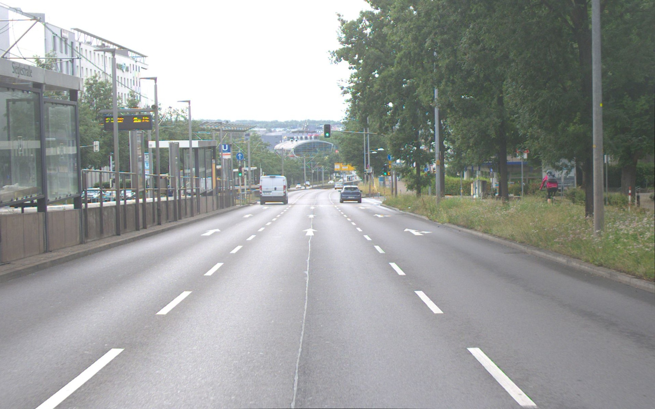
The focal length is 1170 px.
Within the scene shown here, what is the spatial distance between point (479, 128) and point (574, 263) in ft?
49.3

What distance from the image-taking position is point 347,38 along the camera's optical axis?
58.2 metres

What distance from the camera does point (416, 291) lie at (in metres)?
17.3

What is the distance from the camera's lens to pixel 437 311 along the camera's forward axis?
14.4m

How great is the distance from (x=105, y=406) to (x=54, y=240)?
51.7ft

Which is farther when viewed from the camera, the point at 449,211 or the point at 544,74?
the point at 449,211

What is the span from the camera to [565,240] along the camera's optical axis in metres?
24.0

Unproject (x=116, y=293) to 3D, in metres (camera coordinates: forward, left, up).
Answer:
(16.59, 2.97, -1.31)

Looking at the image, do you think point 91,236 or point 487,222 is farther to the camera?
point 487,222

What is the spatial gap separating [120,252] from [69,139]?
2.78 metres

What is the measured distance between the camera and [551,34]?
2457cm

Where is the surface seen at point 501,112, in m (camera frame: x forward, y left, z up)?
(37.21, -5.62, 2.77)

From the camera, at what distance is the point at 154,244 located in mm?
28944

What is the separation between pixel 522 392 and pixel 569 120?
18.0 metres

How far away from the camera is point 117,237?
29.8 m

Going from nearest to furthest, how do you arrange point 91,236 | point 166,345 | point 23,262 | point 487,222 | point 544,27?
point 166,345, point 23,262, point 544,27, point 91,236, point 487,222

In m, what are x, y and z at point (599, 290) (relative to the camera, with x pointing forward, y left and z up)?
(17.01, -3.98, -1.30)

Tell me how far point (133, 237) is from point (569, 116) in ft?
38.4

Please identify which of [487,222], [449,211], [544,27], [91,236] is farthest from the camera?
[449,211]

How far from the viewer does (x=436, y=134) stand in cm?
6010

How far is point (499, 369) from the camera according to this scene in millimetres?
9882

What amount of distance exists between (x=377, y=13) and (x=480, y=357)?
1990 inches

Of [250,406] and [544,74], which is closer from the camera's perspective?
[250,406]
